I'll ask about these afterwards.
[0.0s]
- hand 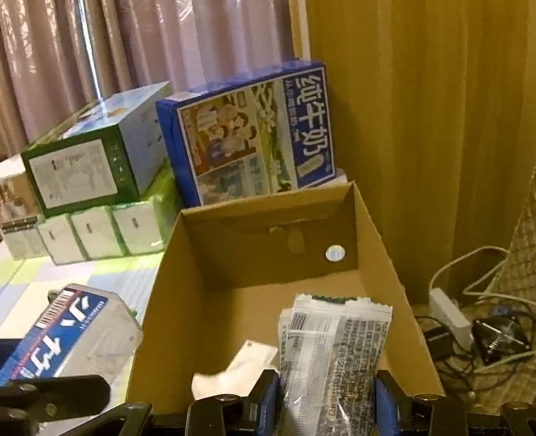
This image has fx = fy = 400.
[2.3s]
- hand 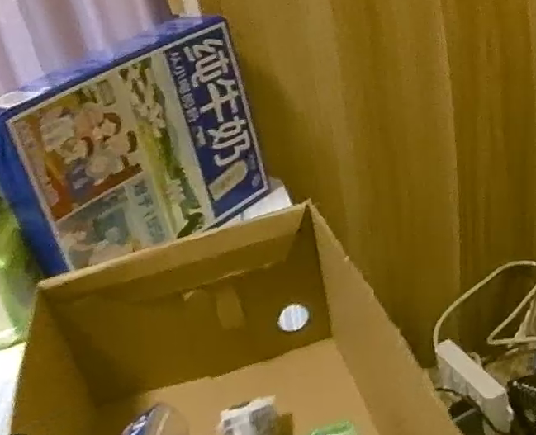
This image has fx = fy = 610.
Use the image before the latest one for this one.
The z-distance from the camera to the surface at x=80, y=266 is 683 mm.
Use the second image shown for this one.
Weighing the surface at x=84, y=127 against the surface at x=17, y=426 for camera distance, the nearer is the surface at x=17, y=426.
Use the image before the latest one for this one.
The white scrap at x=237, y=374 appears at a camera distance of 364 mm.
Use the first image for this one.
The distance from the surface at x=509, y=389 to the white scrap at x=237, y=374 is 604 mm.
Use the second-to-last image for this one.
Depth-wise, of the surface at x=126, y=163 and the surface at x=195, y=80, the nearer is the surface at x=126, y=163.
